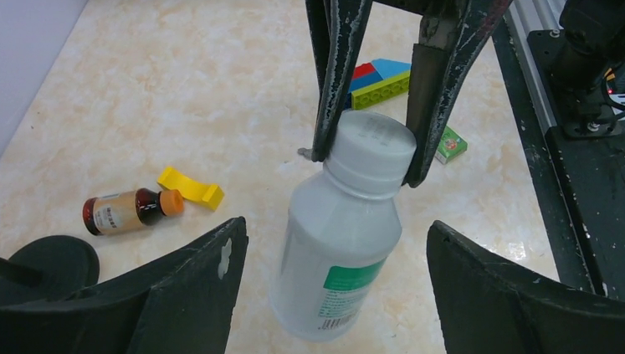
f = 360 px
Is pixel (114, 125) more in the foreground than pixel (347, 5)? Return a boolean.
false
Is pixel (157, 285) more in the foreground than pixel (354, 238)? Return a boolean.
true
Is pixel (289, 294) more in the foreground than pixel (253, 267)? Return a boolean.
true
Give me the range from the camera to pixel (264, 27).
roughly 0.609 m
Taking depth into account, what's the distance between pixel (289, 294) and pixel (157, 285)?
roughly 0.075 m
